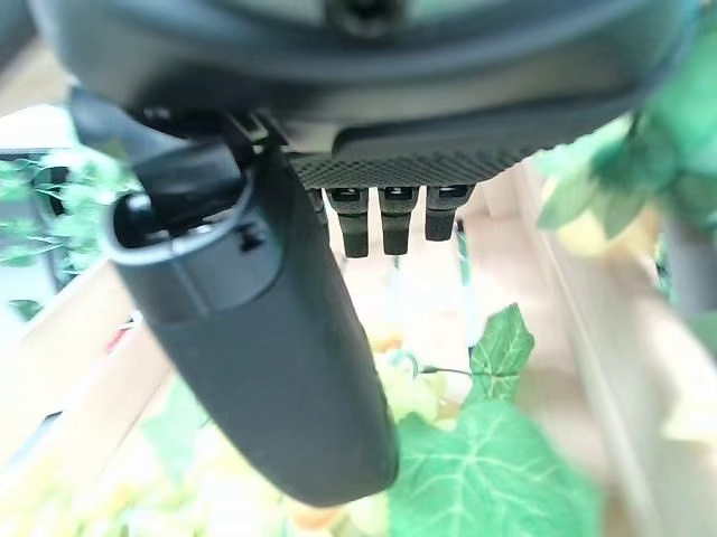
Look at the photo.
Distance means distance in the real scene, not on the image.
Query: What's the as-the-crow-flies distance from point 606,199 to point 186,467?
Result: About 254 millimetres.
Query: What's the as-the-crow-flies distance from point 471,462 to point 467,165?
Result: About 97 millimetres.
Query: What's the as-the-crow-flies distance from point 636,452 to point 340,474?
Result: About 133 millimetres.
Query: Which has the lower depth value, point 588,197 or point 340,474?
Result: Point 340,474.
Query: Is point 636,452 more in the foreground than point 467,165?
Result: No.
